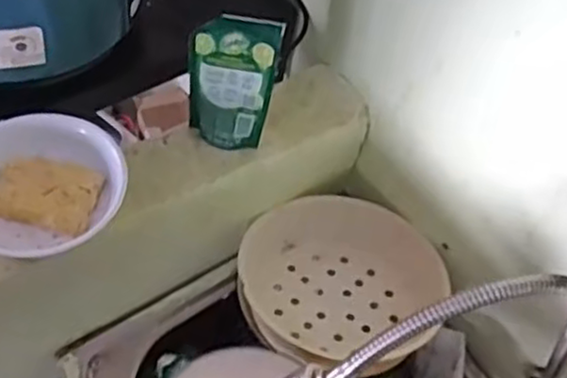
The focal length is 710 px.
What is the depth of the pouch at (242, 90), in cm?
70.4
